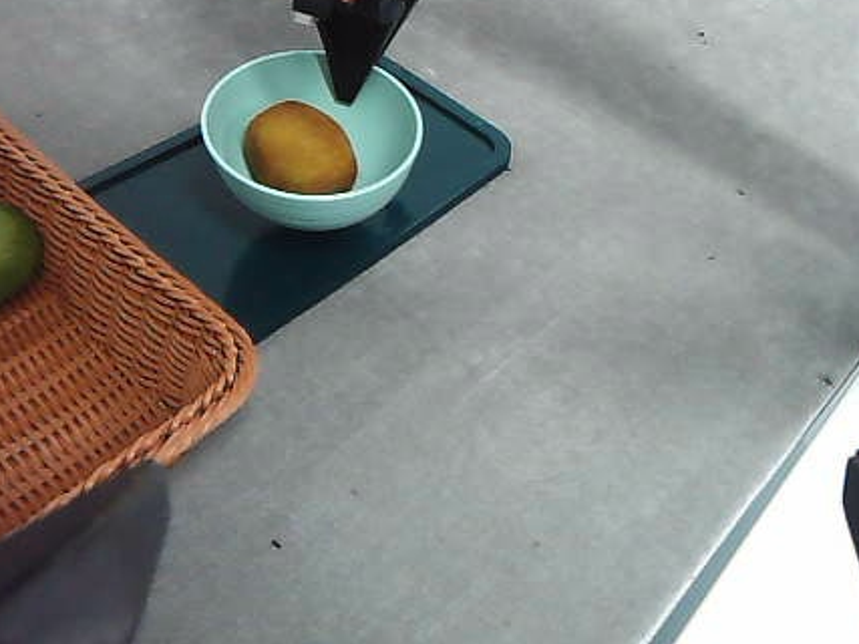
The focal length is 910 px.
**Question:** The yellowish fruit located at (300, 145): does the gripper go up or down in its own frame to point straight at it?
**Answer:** down

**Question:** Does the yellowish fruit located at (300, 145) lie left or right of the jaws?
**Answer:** left

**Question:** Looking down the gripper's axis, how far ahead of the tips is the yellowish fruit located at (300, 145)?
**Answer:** 42.2cm

